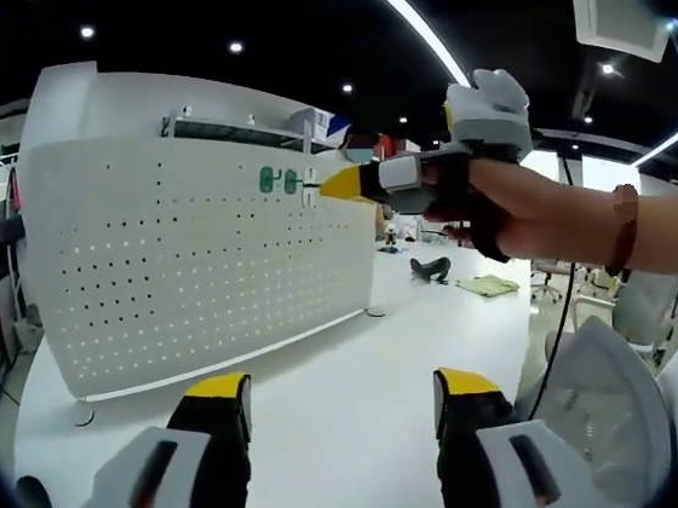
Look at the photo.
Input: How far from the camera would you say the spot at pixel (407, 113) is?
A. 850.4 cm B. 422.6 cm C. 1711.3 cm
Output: B
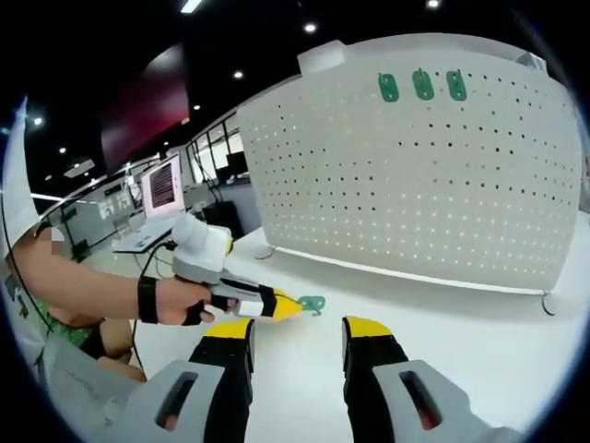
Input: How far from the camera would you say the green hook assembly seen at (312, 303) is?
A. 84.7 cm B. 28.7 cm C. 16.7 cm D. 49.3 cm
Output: B
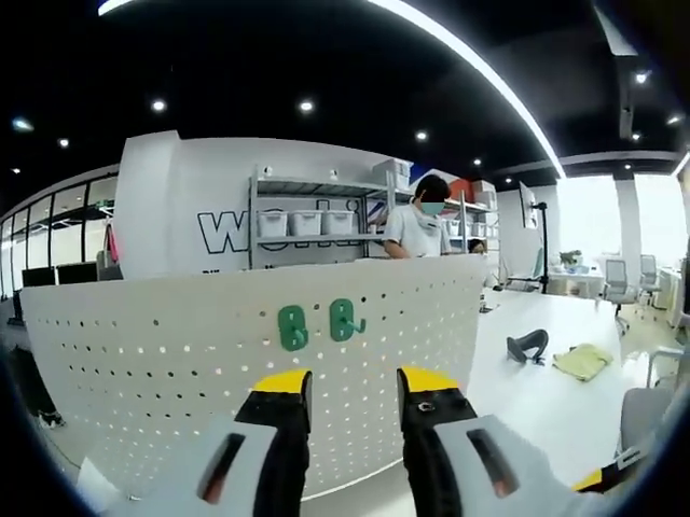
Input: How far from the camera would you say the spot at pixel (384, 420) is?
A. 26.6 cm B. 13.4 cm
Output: A
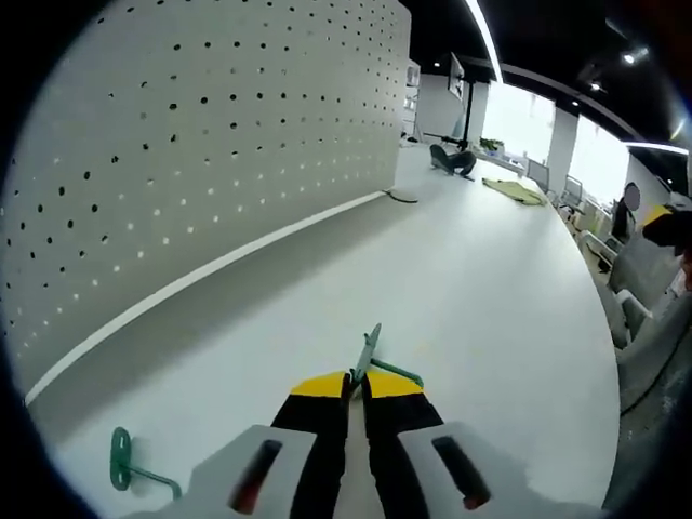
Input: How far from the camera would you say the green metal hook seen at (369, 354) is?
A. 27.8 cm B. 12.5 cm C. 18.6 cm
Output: B
